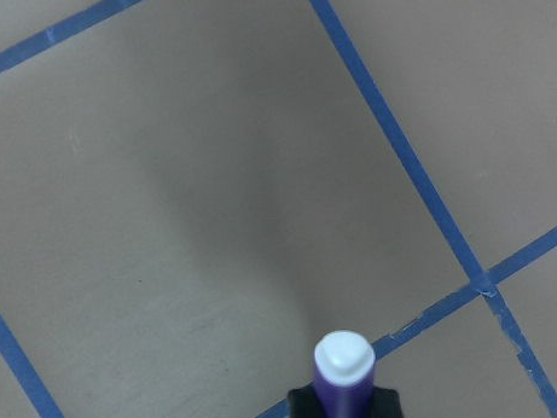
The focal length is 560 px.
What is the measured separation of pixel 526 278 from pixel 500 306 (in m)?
0.023

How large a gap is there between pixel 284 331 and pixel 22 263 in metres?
0.144

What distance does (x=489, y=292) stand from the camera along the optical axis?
1.052ft

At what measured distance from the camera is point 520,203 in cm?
32.6

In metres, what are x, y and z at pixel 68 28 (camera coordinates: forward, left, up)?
(0.309, 0.113, 0.097)

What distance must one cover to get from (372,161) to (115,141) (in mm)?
143

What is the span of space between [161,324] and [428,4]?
0.238 m

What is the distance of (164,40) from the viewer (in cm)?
31.3

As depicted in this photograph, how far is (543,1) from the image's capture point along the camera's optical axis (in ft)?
1.099

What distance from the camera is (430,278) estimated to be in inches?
12.53

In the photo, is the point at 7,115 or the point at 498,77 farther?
the point at 498,77

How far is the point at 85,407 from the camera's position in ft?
0.975

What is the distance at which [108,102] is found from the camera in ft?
1.012

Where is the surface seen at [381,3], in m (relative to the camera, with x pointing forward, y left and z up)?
(0.326, -0.060, 0.119)

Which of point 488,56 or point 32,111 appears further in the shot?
point 488,56

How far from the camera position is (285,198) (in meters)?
0.314

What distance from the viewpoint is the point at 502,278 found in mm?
322

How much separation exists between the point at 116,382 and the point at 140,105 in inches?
5.88

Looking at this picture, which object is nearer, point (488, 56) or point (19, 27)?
point (19, 27)

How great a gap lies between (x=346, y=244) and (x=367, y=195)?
0.102 ft

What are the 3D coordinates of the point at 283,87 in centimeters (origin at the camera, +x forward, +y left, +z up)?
(31.8, -0.3, 6.8)
